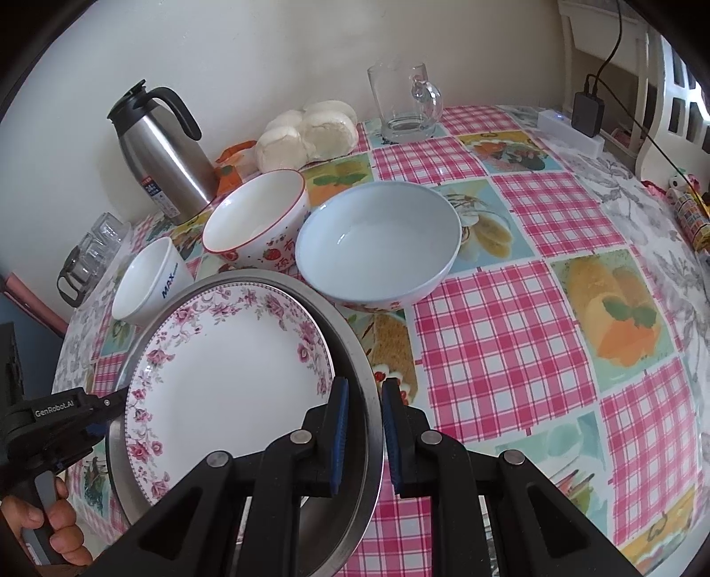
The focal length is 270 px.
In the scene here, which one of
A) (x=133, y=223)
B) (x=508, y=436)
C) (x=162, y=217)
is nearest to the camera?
(x=508, y=436)

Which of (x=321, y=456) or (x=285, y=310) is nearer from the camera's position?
(x=321, y=456)

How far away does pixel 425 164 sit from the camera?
0.940 feet

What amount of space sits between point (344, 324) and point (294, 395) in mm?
59

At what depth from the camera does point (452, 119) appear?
0.344 m

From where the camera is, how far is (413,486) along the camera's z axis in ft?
0.210

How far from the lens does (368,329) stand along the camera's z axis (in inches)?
8.03

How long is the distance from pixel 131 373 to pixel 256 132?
1.622ft

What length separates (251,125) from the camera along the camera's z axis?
1.366 feet

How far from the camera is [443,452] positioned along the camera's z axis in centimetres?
6.9

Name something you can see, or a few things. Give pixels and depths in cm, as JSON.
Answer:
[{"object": "steel pan", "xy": [368, 400], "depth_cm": 12.4}, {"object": "blue bowl", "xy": [377, 249], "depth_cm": 20.4}, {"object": "tablecloth", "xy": [510, 333], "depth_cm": 17.2}, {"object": "floral plate", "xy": [231, 377], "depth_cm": 18.3}, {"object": "metal tray", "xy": [355, 355], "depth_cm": 13.9}]

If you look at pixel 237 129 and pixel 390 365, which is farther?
pixel 237 129

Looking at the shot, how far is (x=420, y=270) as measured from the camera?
0.182 meters

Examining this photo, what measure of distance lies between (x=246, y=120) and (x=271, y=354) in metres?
0.492

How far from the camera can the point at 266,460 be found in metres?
0.065

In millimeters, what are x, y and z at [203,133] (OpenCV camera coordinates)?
(-323, -370, 404)

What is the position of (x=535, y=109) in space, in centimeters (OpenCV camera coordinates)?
(33.8, -38.9, 32.9)

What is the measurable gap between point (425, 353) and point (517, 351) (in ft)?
0.217
